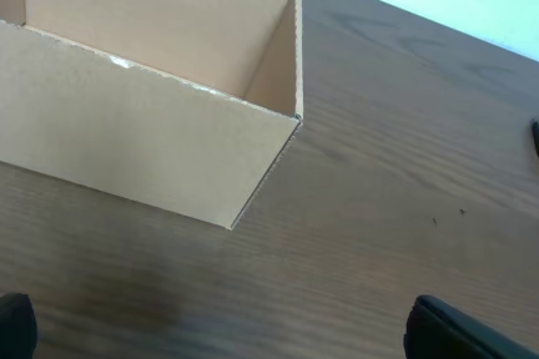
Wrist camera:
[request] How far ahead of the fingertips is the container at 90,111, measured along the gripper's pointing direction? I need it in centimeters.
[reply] About 11.7 cm.
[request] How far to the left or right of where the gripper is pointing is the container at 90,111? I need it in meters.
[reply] Left 0.060 m.
